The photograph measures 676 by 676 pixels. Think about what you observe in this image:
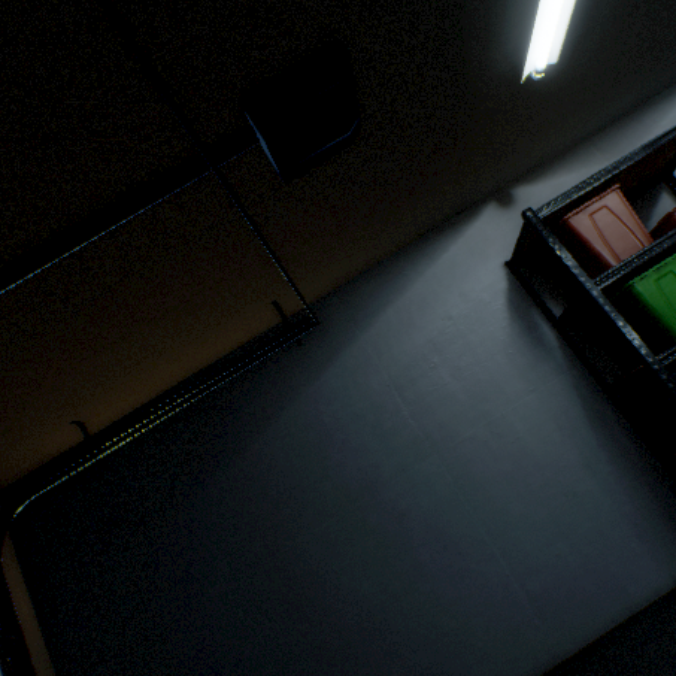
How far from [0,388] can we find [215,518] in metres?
1.30

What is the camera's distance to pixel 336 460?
9.32 feet

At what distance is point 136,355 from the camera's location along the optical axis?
2668 mm

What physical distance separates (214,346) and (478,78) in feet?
6.70

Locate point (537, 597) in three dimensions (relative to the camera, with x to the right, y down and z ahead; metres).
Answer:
(1.07, 1.40, 2.42)

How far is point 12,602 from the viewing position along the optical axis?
2.71 m

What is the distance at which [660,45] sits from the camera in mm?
2694

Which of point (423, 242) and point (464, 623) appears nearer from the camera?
point (464, 623)

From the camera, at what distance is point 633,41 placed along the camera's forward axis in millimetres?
2527

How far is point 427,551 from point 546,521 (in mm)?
684

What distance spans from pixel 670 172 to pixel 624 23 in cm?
103

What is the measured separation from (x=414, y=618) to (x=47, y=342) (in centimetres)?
228

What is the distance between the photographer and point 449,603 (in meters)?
2.49

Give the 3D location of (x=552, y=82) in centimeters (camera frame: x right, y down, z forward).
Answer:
(113, -132, 248)

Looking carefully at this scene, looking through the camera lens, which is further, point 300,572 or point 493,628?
point 300,572

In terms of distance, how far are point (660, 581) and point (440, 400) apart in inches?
58.5

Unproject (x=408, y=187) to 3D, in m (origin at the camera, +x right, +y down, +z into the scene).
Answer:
(0.39, -0.81, 2.62)

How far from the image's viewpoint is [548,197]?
311cm

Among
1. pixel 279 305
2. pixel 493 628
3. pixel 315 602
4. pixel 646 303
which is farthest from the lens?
pixel 279 305

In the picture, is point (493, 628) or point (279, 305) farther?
point (279, 305)

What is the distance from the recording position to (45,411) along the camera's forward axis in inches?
105

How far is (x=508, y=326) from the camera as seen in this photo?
290 centimetres

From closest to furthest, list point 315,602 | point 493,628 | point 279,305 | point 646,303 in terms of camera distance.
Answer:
point 646,303 → point 493,628 → point 315,602 → point 279,305
